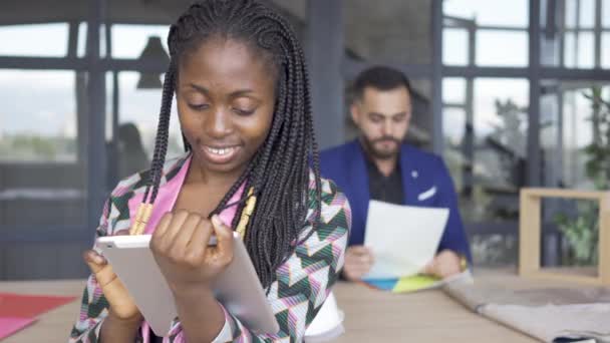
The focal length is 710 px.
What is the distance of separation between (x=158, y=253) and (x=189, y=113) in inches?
11.9

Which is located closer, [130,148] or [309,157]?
[309,157]

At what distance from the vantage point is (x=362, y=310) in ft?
5.65

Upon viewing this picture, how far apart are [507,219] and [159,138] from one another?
2.75 meters

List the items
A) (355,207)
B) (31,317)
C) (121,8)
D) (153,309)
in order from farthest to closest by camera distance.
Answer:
(121,8) > (355,207) > (31,317) > (153,309)

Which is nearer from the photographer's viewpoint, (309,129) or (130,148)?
(309,129)

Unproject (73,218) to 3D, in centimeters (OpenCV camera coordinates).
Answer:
(-109, 22, 334)

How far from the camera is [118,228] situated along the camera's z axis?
1.20 meters

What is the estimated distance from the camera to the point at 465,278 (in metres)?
2.02

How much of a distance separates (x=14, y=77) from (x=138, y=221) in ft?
8.37

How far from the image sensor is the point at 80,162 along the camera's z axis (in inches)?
133

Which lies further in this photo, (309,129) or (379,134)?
(379,134)

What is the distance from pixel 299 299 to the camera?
106 centimetres

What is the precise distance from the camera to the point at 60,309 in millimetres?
1701

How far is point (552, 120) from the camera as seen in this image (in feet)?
11.9

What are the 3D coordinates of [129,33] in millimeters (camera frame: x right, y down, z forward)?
(-818, -645, 3311)

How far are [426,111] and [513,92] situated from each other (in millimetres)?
463

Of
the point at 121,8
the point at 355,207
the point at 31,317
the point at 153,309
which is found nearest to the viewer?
the point at 153,309

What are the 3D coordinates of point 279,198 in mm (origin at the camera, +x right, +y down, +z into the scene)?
(-41, 43, 1143)

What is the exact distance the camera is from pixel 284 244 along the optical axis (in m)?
1.09

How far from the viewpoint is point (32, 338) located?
4.81 feet

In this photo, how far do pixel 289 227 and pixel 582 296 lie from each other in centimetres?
99

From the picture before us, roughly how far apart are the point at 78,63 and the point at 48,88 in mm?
208
